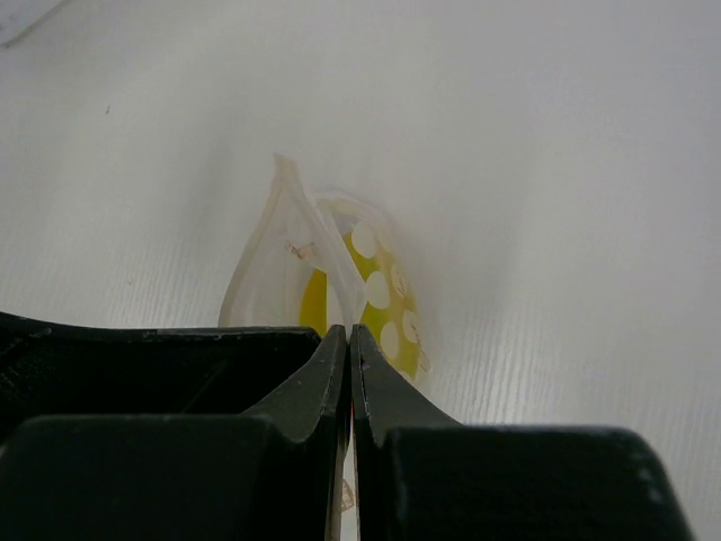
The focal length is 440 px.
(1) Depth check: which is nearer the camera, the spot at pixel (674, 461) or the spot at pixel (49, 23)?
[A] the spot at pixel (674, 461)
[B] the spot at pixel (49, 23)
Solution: A
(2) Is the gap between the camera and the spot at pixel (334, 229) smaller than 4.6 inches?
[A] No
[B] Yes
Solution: A
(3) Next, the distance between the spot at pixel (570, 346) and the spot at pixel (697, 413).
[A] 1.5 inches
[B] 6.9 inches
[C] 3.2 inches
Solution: C
